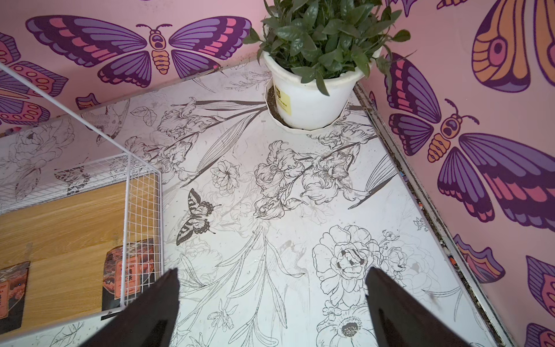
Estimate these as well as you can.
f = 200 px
> Someone ordered these by distance from the lens, farthest first: the yellow sticker at column 284, row 101, then the potted plant at column 328, row 40. Is that wrong or correct?
correct
> If a second camera were placed far out along the first camera's view direction, facing back at it, which object would it see as more distant, the yellow sticker at column 284, row 101 or the potted plant at column 328, row 40?
the potted plant
